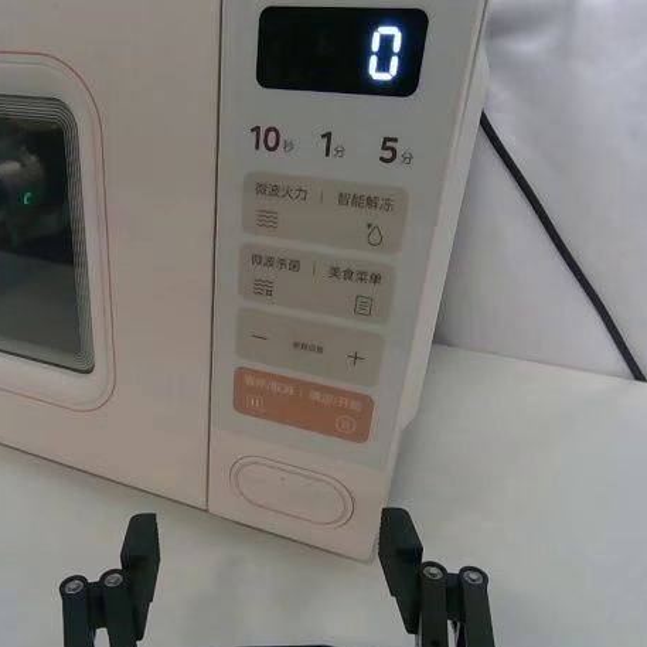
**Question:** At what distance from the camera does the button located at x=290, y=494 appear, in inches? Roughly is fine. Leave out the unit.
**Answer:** 10

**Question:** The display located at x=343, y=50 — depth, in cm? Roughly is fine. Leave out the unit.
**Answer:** 17

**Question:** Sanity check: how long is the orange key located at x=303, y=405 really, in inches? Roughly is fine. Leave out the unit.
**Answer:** 2

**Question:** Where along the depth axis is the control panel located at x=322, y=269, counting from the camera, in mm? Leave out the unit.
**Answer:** 203

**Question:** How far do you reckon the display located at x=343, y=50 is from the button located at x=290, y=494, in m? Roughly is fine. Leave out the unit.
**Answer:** 0.18

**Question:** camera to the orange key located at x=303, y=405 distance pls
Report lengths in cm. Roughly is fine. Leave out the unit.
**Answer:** 23

